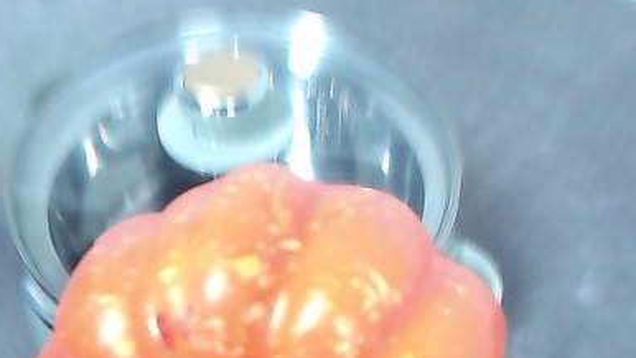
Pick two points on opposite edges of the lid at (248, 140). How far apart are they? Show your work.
Physical size: about 24.0 cm
Edges: (12, 178), (432, 112)
Apparent size = sqrt((432 - 12)^2 + (178 - 112)^2) = 425 px
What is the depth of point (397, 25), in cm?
69.7
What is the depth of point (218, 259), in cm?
10.4
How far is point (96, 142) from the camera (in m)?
0.459
